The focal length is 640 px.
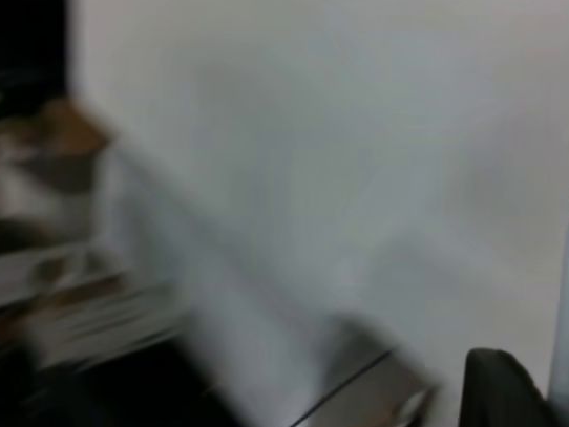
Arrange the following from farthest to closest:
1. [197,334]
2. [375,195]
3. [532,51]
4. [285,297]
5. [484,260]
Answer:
[197,334] → [285,297] → [375,195] → [484,260] → [532,51]

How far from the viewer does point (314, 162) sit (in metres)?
0.453

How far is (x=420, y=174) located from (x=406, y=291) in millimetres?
79

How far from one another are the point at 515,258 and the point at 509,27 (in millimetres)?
122

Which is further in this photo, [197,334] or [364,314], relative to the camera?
[197,334]

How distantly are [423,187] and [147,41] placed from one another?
0.319 m

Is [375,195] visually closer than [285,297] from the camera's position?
Yes

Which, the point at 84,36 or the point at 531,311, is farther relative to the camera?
the point at 84,36

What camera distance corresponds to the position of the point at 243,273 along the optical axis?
0.547 metres

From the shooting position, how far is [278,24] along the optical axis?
1.483 ft

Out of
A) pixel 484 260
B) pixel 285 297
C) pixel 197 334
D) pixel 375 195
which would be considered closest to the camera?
pixel 484 260

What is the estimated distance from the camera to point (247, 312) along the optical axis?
1.812ft

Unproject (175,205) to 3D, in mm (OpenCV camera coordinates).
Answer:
(-103, -8, 606)

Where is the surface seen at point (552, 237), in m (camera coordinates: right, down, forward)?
(0.139, 0.013, 0.333)

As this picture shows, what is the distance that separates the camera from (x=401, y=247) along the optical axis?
16.12 inches

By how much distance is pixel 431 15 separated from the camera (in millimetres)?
360

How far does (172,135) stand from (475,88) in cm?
31.3

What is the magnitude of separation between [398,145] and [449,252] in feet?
0.238

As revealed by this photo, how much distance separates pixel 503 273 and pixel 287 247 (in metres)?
0.182

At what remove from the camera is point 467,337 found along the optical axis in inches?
15.19

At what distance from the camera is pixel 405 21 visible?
37.3 centimetres

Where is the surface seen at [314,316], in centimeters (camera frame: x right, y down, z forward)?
(2.3, 7.9, 48.7)

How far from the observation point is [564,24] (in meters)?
0.308
